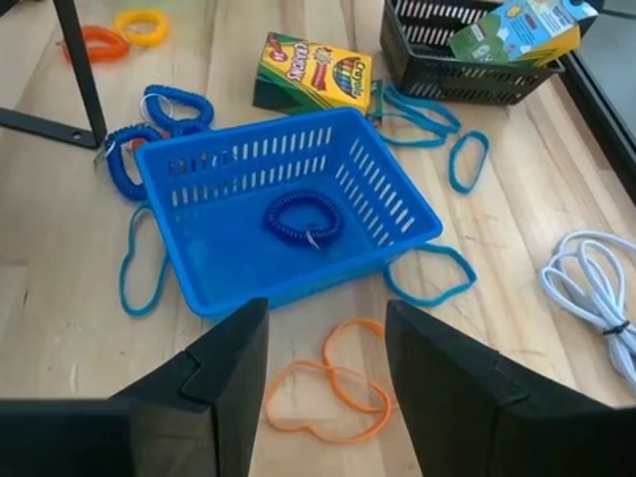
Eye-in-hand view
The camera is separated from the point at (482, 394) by 6.3 cm.
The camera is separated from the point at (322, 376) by 25.0 cm.
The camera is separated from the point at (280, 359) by 24.9 cm.
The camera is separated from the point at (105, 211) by 27.7 cm.
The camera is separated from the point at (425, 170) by 36.8 cm.
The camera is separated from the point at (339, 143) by 31.3 cm.
